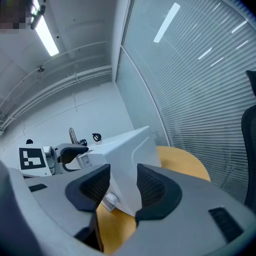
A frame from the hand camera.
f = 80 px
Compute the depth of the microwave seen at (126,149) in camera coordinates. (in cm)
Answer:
20.7
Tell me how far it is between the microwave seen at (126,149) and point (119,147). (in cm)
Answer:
2.7
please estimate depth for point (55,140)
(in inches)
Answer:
65.5
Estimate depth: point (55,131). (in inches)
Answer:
66.5
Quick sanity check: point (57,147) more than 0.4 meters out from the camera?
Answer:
No
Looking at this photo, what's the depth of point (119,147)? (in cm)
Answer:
18.8
